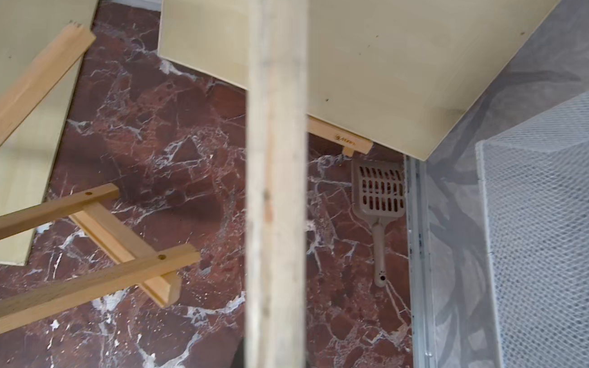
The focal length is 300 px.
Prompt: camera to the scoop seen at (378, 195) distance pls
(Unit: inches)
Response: approximately 20.4 in

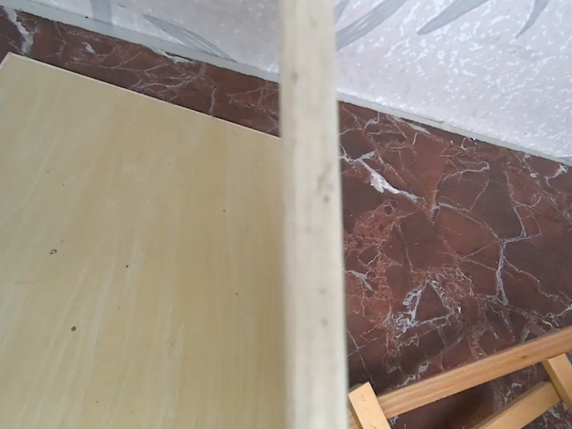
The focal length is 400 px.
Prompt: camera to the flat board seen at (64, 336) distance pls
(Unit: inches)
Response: approximately 12.1 in

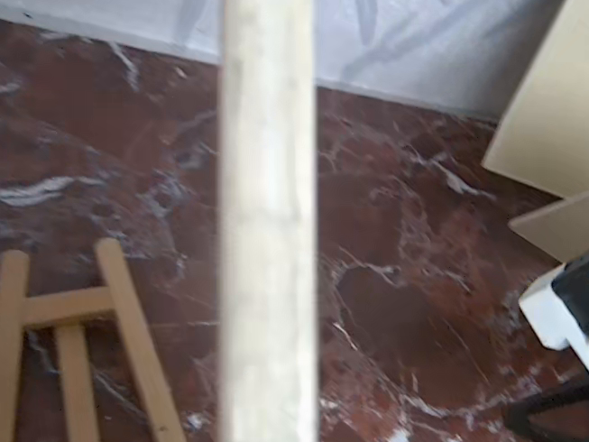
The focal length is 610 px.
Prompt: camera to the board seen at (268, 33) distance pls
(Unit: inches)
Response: approximately 2.5 in

